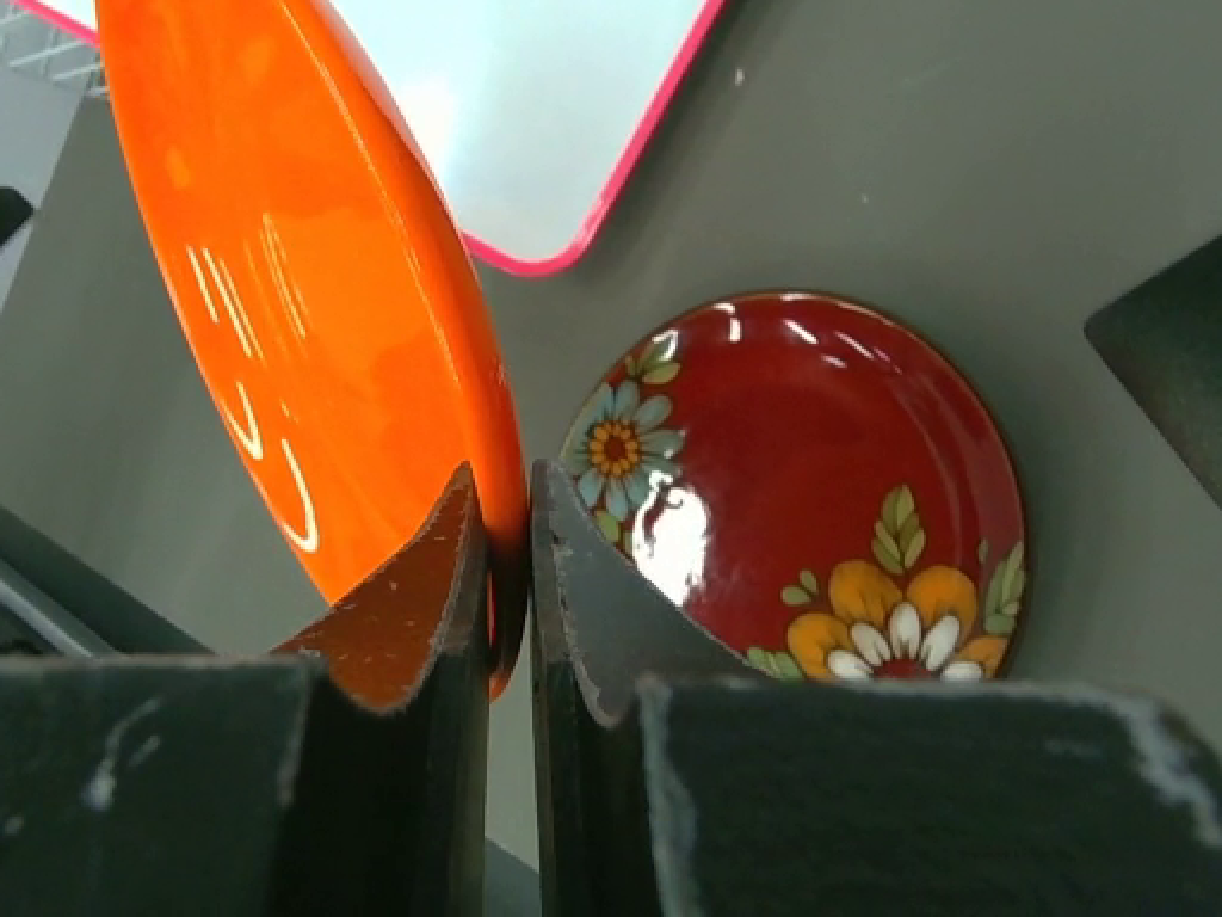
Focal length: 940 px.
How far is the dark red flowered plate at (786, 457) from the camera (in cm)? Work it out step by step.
Actual span ≈ 14.8 cm
Opposite edges: (648, 337), (1006, 656)
Apparent span = √((1006 - 648)² + (656 - 337)²) = 480 px
Distance = focal length · actual span / apparent span = 940 · 14.8 / 480 = 29.0 cm
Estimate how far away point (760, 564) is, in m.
0.296
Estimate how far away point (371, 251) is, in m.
0.169
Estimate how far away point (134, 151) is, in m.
0.211
